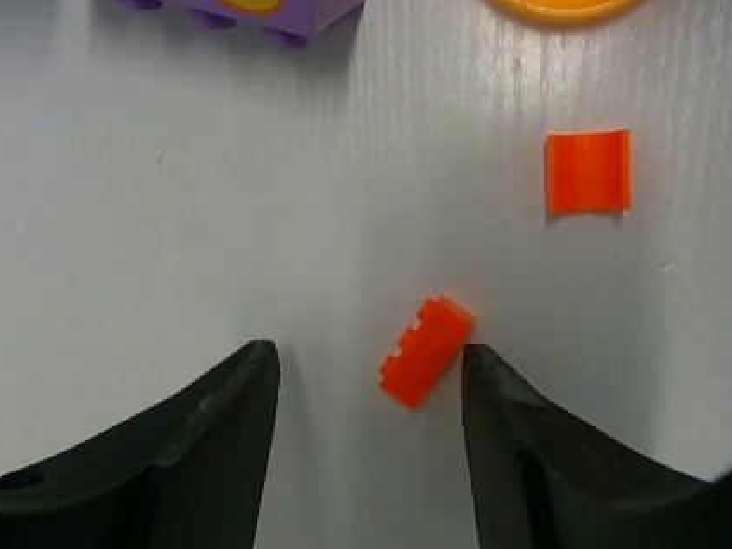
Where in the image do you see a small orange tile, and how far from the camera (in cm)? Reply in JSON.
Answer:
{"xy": [589, 171], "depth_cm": 13.6}

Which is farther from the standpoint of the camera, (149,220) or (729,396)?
(149,220)

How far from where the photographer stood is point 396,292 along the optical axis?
0.152 metres

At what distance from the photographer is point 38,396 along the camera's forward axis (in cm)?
17.6

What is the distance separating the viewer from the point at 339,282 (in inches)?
6.08

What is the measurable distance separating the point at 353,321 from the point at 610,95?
0.241ft

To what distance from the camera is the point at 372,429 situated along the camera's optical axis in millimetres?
158

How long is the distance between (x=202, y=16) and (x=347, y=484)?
10.7 cm

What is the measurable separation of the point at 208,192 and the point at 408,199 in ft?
0.154

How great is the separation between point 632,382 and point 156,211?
0.115 meters

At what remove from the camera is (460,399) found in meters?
0.152

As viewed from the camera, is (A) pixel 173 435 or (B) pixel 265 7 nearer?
(A) pixel 173 435

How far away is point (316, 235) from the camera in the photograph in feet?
0.505

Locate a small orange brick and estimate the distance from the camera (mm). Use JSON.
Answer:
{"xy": [425, 351], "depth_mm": 149}

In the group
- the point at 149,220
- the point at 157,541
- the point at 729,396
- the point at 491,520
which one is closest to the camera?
the point at 157,541

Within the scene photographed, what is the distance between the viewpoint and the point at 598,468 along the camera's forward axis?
0.252 feet

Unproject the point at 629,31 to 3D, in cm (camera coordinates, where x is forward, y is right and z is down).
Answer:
(13.4, 5.3, -4.9)

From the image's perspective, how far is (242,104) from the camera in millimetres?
153

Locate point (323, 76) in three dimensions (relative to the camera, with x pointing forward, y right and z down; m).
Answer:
(0.149, -0.009, -0.043)
